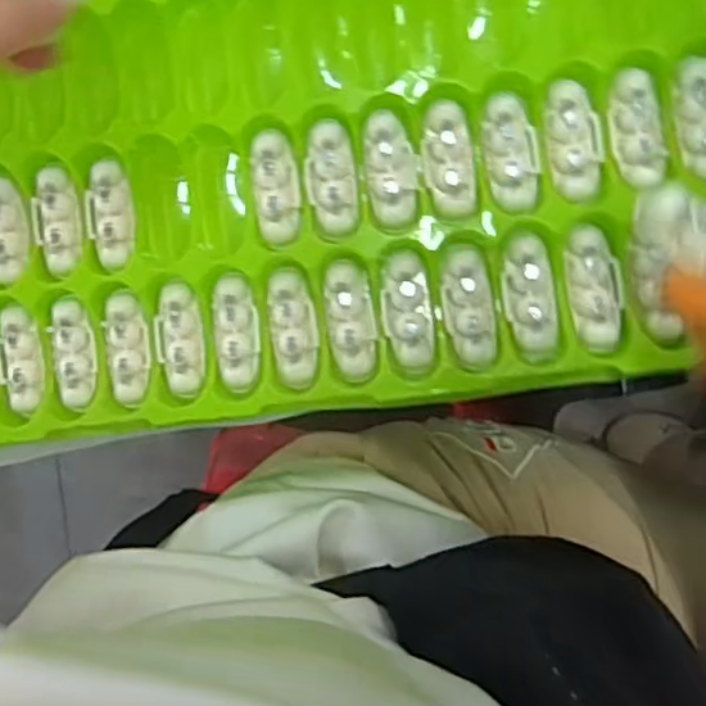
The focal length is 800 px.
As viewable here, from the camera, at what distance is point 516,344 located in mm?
422

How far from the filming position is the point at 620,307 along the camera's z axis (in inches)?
16.55

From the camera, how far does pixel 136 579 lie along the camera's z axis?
32.1 cm

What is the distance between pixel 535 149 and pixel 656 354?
0.119 m

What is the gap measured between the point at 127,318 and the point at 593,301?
0.246 m

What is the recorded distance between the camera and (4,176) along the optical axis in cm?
42.7

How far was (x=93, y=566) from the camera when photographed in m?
0.327

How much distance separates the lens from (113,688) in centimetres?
18.4

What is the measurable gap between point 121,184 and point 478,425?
10.27 inches

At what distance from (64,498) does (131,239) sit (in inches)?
32.49

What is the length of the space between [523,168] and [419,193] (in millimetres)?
54

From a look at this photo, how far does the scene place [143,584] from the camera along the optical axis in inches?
12.53

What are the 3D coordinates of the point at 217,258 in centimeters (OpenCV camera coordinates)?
(-7.4, -5.2, 41.8)

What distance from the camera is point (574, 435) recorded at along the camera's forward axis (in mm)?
882

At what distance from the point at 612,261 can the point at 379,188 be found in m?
0.123

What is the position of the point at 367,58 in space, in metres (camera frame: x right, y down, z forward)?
(0.006, -0.163, 0.434)

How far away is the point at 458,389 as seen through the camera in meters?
0.416

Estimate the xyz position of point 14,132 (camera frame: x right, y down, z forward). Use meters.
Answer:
(-0.195, -0.127, 0.431)
